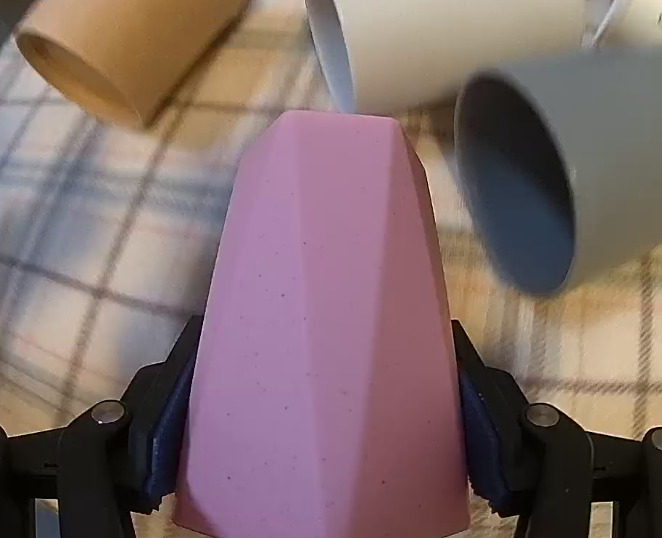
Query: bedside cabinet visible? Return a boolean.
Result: false
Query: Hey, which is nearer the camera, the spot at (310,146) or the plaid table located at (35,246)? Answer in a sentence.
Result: Between the spot at (310,146) and the plaid table located at (35,246), the one closer to the camera is the spot at (310,146).
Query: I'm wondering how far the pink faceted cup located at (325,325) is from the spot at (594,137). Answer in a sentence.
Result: The distance of the spot at (594,137) from the pink faceted cup located at (325,325) is about 7.5 centimetres.
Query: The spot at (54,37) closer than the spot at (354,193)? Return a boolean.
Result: false
